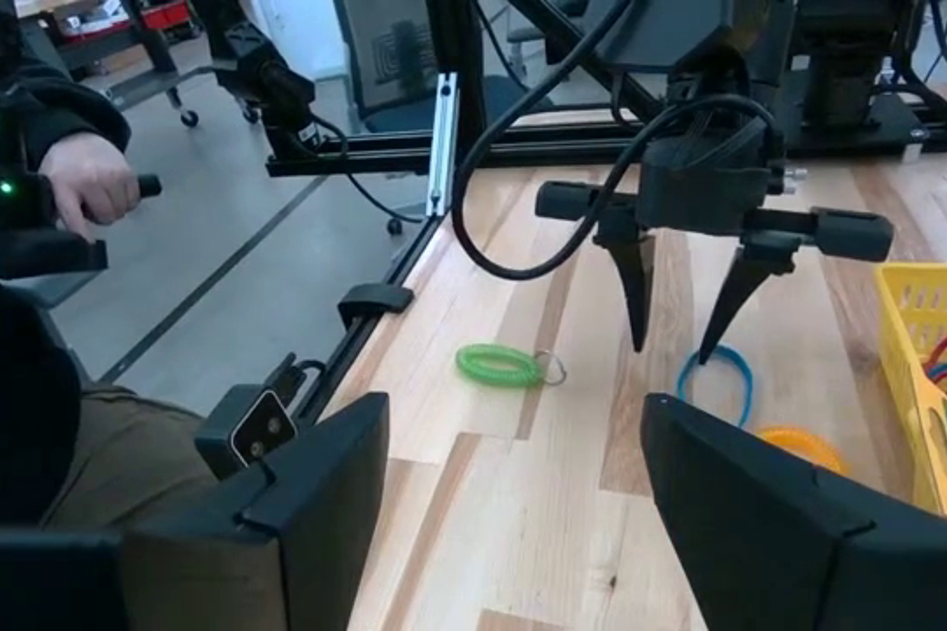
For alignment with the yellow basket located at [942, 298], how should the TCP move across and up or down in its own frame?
right: 10.0 inches and down: 1.7 inches

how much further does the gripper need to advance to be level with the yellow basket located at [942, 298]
around 7.9 inches

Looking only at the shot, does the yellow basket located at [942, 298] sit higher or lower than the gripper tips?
higher

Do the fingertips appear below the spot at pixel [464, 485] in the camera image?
no

